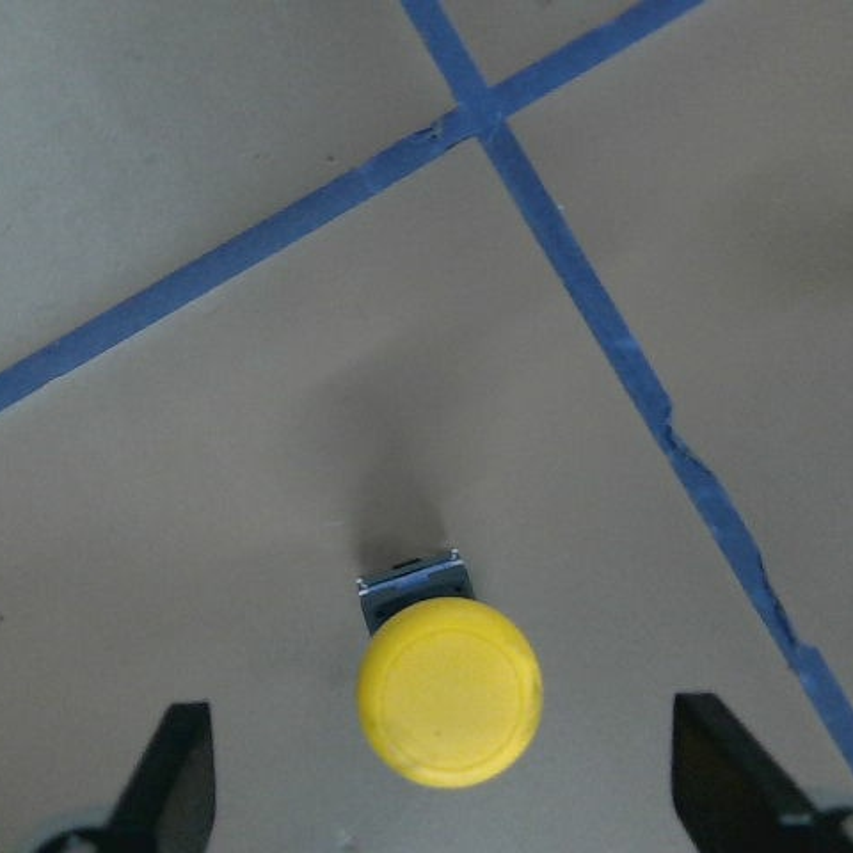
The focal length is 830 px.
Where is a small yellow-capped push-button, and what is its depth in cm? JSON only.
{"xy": [450, 685], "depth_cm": 17.3}
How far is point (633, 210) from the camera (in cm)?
24.6
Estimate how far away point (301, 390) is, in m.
0.246
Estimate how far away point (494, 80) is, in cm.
24.6
